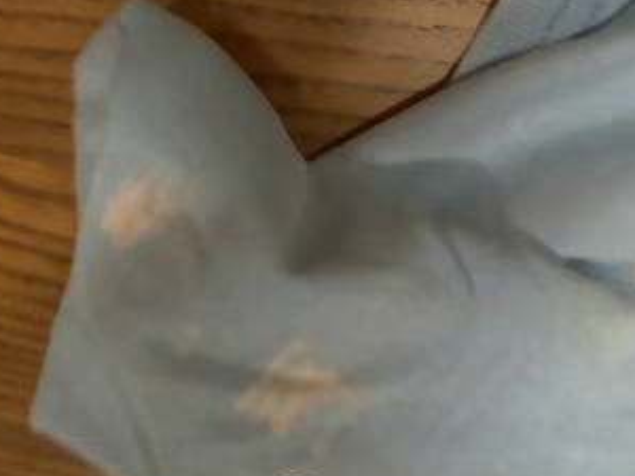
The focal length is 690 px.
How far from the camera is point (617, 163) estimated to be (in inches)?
6.39

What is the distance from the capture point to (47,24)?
0.548 ft

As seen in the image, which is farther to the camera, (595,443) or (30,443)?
(30,443)

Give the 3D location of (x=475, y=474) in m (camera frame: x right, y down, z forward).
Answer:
(0.040, 0.060, 0.168)

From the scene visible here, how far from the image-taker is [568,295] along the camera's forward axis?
0.525ft

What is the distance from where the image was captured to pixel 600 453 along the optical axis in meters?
0.17

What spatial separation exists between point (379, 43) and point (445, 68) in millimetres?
17

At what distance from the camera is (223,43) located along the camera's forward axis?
0.17 meters

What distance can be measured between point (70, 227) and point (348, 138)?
2.91 inches

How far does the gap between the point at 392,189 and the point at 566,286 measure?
47 mm

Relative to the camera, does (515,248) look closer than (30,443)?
Yes

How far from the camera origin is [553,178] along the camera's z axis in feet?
0.54

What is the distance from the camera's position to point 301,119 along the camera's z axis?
170 millimetres

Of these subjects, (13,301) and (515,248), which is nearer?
(515,248)

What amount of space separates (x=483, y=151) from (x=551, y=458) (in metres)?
0.08

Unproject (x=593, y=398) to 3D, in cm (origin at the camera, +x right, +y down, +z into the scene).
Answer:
(6.8, 3.9, 16.3)

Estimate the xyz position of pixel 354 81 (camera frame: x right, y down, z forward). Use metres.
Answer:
(0.009, -0.038, 0.168)

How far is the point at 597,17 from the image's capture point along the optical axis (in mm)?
161

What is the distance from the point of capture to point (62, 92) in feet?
0.56

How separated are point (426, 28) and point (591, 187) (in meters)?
0.05
